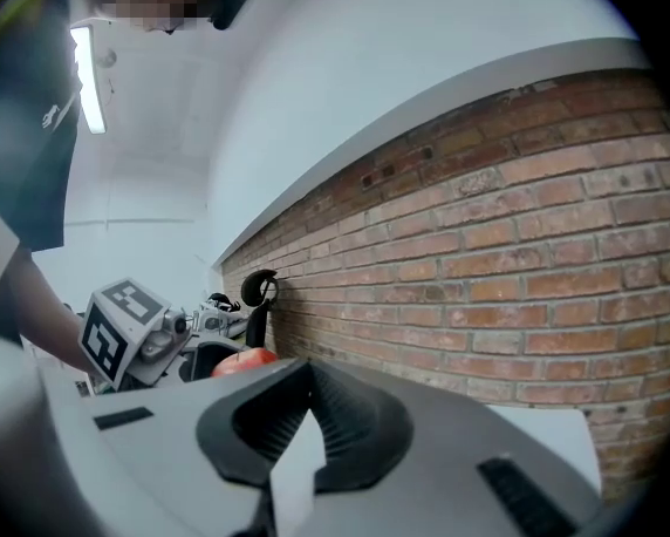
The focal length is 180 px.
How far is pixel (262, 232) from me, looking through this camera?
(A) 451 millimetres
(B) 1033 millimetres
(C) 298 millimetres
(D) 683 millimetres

B

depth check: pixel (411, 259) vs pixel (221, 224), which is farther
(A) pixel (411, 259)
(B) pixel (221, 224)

B

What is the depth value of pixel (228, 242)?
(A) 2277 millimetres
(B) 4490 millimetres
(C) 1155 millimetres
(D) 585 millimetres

C

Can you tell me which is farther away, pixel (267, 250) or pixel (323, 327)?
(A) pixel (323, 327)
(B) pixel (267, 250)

B

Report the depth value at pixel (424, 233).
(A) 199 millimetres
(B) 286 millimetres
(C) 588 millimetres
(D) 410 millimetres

D

